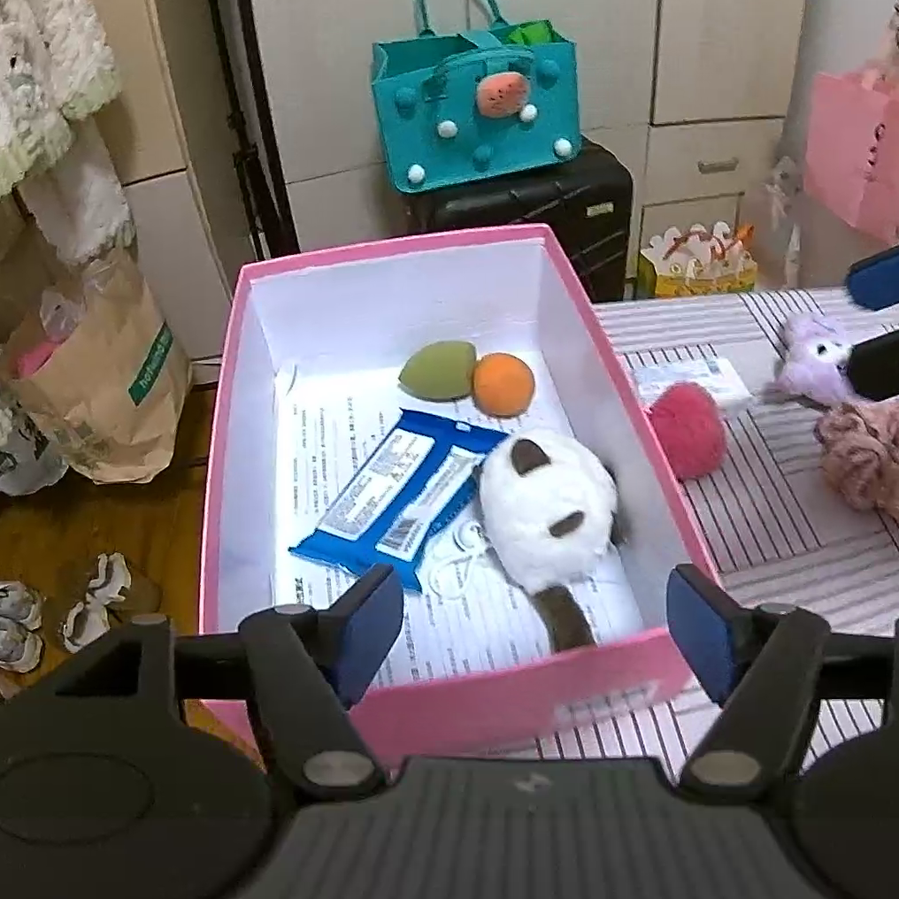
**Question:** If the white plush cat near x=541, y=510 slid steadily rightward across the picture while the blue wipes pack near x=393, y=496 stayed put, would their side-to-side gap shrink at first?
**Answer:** no

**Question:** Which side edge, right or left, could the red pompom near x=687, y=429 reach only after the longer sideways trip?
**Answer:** left

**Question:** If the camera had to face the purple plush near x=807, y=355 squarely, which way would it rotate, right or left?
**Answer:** right

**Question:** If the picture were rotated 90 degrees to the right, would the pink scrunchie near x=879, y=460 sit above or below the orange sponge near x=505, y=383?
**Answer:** below

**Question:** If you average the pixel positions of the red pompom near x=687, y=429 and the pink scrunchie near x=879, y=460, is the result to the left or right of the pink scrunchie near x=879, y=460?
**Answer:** left

